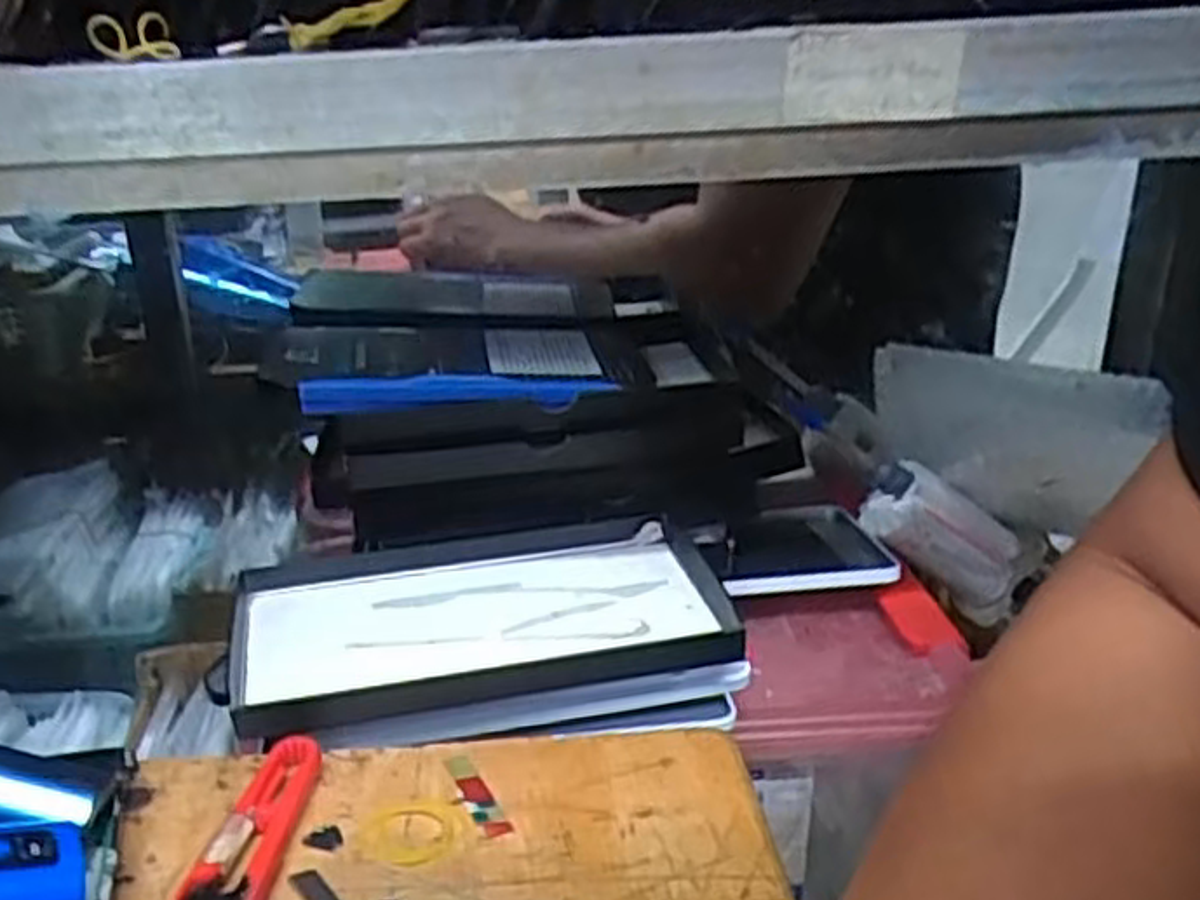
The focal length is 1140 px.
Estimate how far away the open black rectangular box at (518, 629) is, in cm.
46.8
